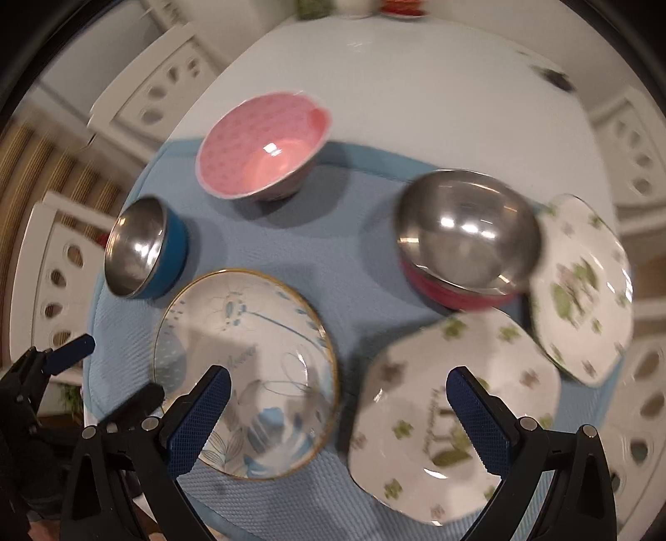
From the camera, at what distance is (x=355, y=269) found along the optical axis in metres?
0.217

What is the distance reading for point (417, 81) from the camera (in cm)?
26.3

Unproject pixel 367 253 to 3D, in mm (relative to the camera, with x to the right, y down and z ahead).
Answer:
(29, -27, 218)

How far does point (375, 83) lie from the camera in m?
0.272

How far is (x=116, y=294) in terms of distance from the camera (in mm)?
195

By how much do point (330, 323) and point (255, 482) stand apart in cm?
18.2

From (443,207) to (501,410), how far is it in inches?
6.16

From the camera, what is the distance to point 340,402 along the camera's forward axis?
0.646 ft

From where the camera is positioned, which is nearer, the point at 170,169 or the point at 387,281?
the point at 387,281

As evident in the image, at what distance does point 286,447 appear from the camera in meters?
0.194

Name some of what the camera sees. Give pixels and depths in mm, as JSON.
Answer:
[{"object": "round flower plate", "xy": [246, 371], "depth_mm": 215}]

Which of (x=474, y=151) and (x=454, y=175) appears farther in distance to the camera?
(x=474, y=151)

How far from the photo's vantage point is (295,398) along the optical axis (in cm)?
20.3

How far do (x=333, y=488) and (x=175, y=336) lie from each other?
8.63 inches

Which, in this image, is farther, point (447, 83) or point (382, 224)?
point (447, 83)

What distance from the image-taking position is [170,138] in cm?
32.6

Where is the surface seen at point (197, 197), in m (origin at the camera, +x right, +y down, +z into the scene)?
(-0.163, -0.103, 0.264)

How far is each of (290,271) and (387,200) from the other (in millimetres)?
109
